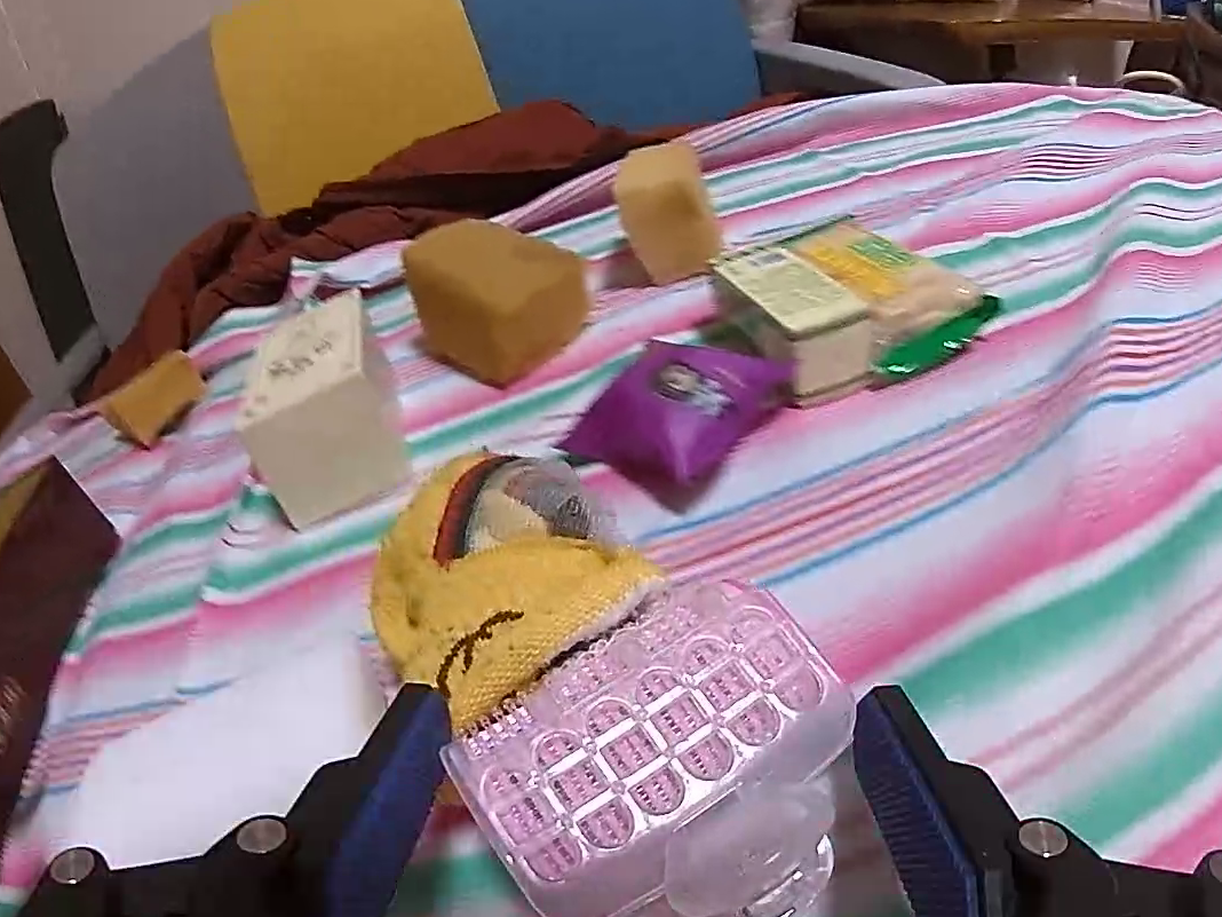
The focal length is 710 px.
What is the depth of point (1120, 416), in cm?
17.9
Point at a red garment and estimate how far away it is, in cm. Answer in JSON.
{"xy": [422, 161], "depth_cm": 53.8}
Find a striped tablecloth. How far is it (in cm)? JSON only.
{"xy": [1109, 507], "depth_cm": 15.8}
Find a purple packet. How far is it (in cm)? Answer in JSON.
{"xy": [681, 409], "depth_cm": 20.1}
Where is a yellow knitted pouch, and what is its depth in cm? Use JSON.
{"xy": [499, 606], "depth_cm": 12.7}
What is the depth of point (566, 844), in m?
0.101
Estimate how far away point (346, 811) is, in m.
0.077
